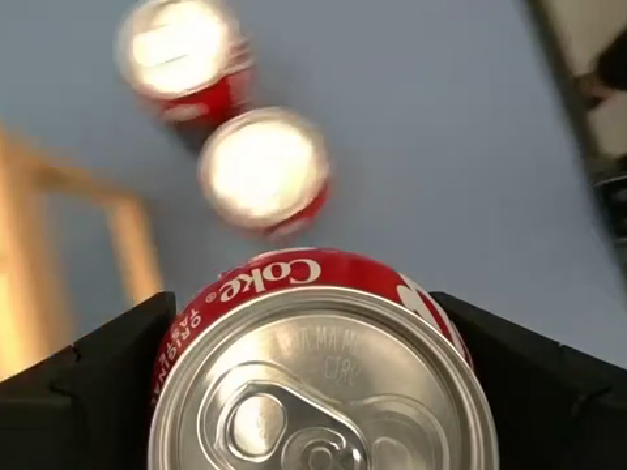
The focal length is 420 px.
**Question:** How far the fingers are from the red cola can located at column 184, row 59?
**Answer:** about 149 mm

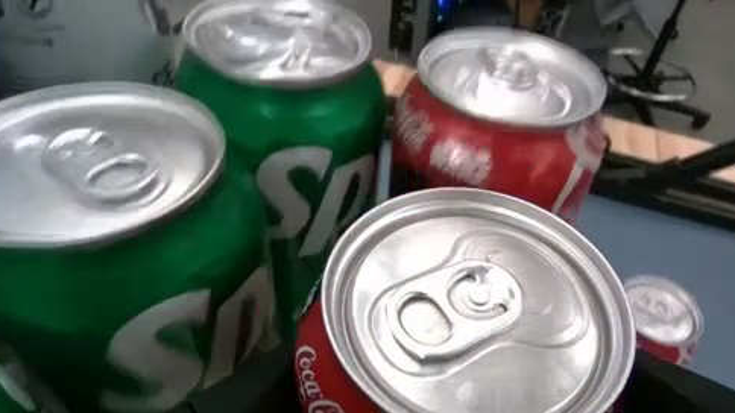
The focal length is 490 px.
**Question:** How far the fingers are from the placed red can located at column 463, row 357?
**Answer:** about 28 mm

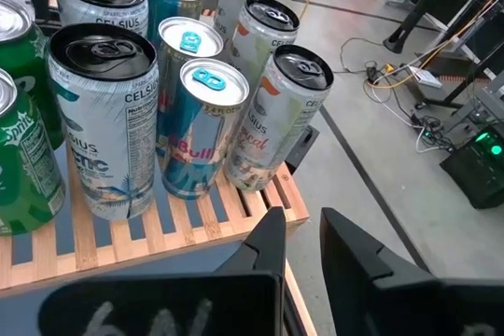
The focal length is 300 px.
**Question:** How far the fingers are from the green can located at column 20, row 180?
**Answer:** about 190 mm

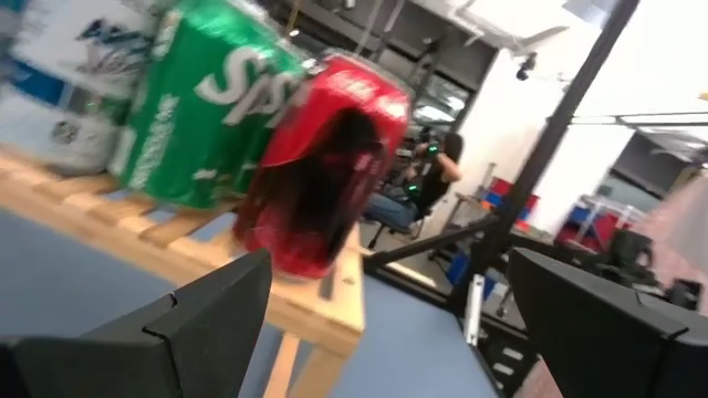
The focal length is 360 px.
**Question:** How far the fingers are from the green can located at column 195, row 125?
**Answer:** about 144 mm

